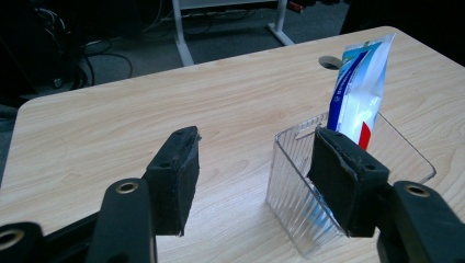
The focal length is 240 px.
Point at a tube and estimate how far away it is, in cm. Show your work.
Location: (360, 91)
Edges: (337, 81), (382, 92)
Size in the image = sqrt((382 - 337)^2 + (92 - 81)^2) = 46 px
Real size ≈ 3.9 cm
Distance from the camera = focal length * real size / size in the image = 240 * 3.9 / 46 = 20.3 cm
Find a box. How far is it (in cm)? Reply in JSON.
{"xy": [296, 190], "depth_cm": 19.5}
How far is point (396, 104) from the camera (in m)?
0.401
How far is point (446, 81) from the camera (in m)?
0.446
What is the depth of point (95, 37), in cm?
165.3
